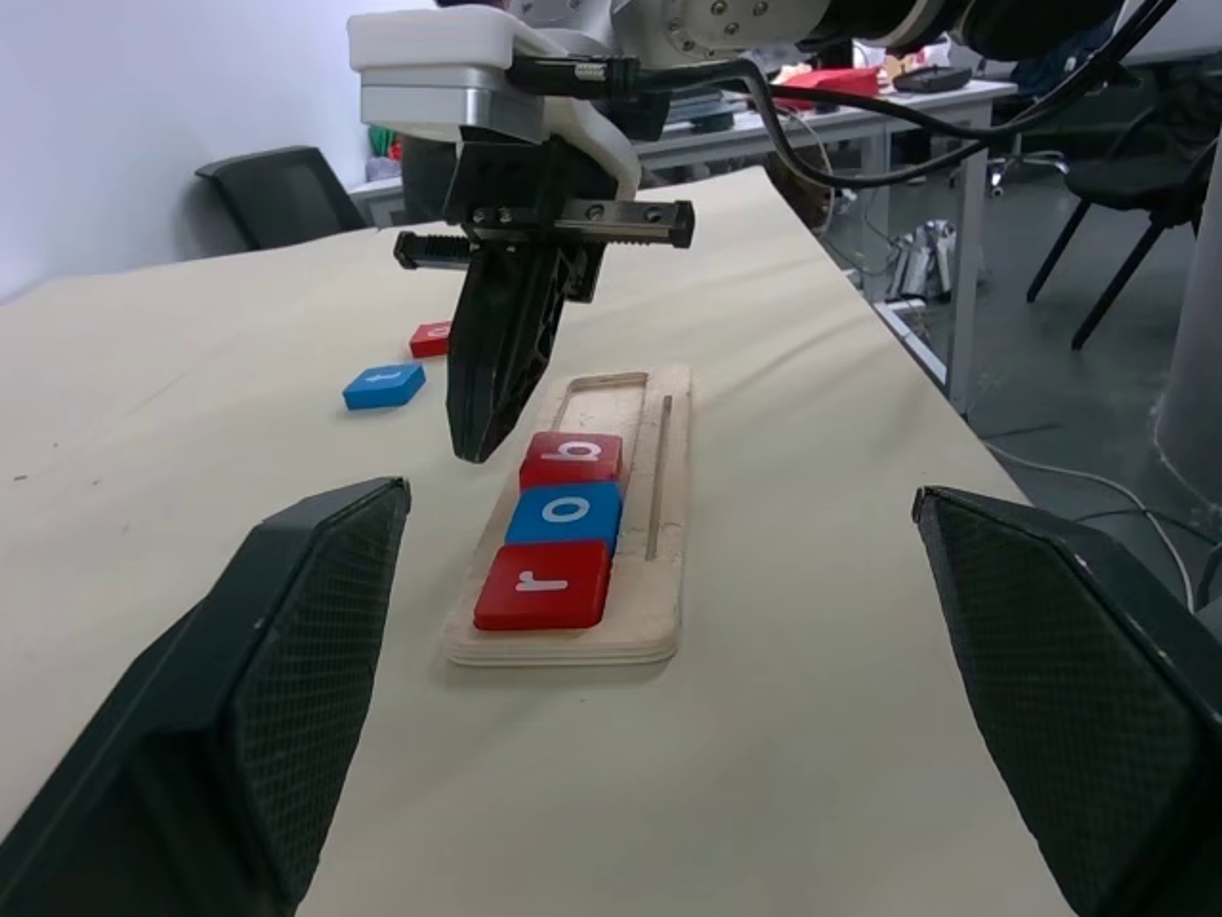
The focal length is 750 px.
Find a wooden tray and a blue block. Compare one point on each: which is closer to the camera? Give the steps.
Wooden tray: pixel (642, 409), depth: about 29.0 cm
Blue block: pixel (569, 511), depth: about 22.8 cm
Depths: 22.8 < 29.0
Closer to the camera: blue block
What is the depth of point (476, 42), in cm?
16.0
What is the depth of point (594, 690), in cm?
18.2
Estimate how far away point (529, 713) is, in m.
0.178
